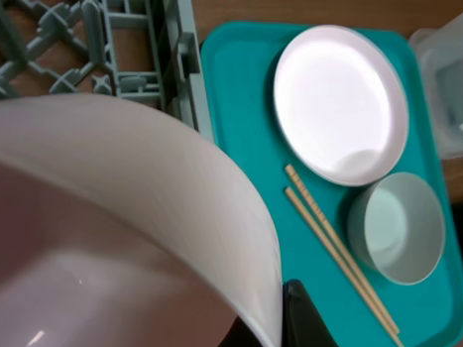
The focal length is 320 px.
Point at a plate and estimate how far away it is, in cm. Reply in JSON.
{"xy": [341, 108], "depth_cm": 38.2}
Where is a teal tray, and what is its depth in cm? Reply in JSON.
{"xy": [244, 45], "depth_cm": 34.1}
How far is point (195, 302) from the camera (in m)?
0.117
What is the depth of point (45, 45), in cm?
25.6
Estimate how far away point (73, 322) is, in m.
0.109
